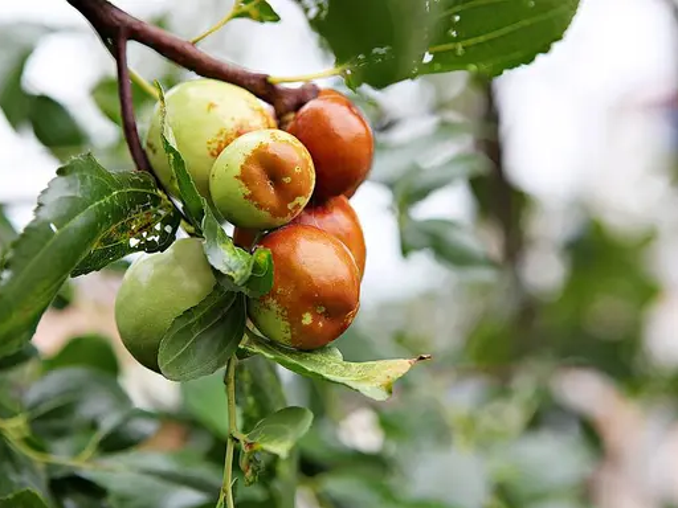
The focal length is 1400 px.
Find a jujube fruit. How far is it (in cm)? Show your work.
Position in the image: (160, 295)
Edge pixels: (126, 347), (197, 240)
Size in the image = sqrt((197 - 126)^2 + (347 - 240)^2) = 128 px
True size ≈ 3.3 cm
Distance from the camera = focal length * true size / size in the image = 1400 * 3.3 / 128 = 36.1 cm
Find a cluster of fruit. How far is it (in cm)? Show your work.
Position in the image: (261, 212)
Edge pixels: (155, 368), (322, 90)
Size in the image = sqrt((322 - 155)^2 + (368 - 90)^2) = 324 px
True size ≈ 8.3 cm
Distance from the camera = focal length * true size / size in the image = 1400 * 8.3 / 324 = 35.9 cm
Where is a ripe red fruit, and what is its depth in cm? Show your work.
Position in the image: (307, 289)
Edge pixels: (299, 348), (314, 228)
Size in the image = sqrt((314 - 299)^2 + (348 - 228)^2) = 121 px
True size ≈ 3.0 cm
Distance from the camera = focal length * true size / size in the image = 1400 * 3.0 / 121 = 34.7 cm
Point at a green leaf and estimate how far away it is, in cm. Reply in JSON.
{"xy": [69, 248], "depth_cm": 32.1}
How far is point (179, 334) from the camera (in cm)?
34.2
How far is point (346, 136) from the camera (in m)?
0.370
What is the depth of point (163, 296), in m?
0.357
